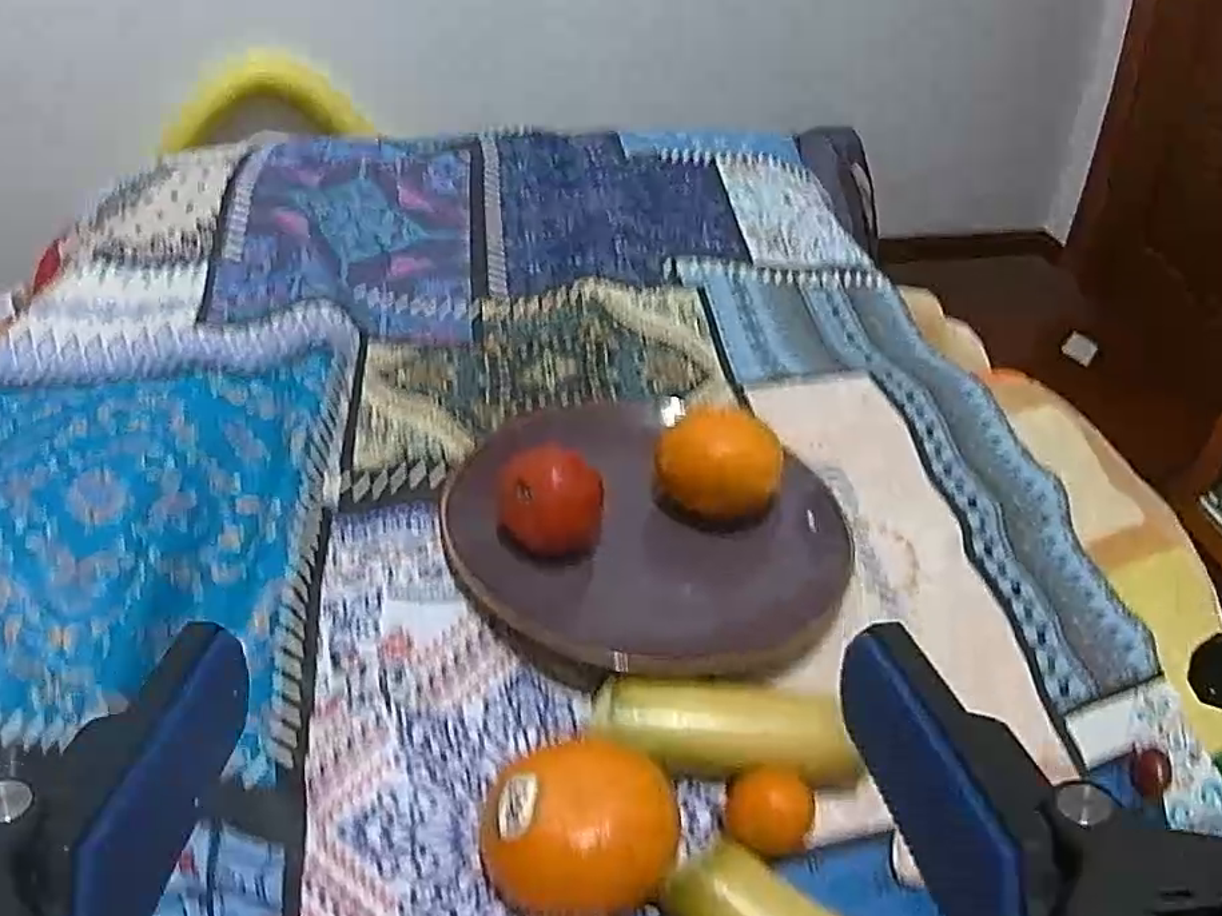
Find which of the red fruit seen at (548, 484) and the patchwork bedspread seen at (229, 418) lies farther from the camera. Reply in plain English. Between the red fruit seen at (548, 484) and the patchwork bedspread seen at (229, 418), the object deeper in the scene is the patchwork bedspread.
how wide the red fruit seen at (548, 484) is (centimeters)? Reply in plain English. In reality, the red fruit seen at (548, 484) is 4.6 centimeters wide.
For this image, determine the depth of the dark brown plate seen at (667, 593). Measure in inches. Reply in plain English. The z-distance from the camera to the dark brown plate seen at (667, 593) is 14.1 inches.
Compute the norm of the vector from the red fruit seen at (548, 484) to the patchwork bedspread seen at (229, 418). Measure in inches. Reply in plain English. The red fruit seen at (548, 484) and the patchwork bedspread seen at (229, 418) are 7.5 inches apart.
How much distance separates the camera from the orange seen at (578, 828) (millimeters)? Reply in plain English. The range from the camera to the orange seen at (578, 828) is 228 millimeters.
